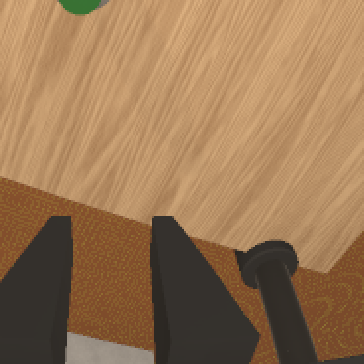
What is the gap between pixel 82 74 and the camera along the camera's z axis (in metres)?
0.52

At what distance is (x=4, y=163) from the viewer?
571 mm

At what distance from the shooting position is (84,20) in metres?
0.48

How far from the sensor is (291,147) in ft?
2.01

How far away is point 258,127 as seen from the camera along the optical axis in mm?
589

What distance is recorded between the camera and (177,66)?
526 mm

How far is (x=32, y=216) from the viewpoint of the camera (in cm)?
155.4

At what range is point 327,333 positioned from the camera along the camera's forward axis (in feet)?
7.24

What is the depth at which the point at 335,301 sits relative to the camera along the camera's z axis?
2057mm
